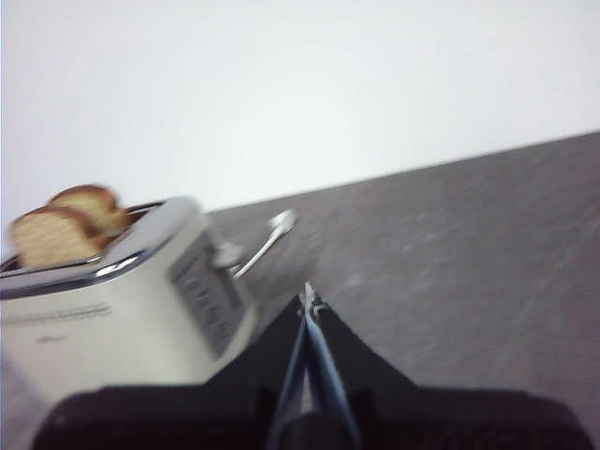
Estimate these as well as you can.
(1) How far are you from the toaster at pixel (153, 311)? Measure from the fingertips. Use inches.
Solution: 10.4 in
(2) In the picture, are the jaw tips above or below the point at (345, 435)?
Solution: Above
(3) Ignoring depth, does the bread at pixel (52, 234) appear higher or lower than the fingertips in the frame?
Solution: Higher
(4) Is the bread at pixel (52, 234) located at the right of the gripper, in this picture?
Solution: No
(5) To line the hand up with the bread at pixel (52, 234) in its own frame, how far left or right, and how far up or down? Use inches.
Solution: 9.0 in to the left, then 3.0 in down
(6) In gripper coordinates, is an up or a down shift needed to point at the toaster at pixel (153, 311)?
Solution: Down
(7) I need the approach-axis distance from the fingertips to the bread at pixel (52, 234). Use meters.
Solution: 0.237 m
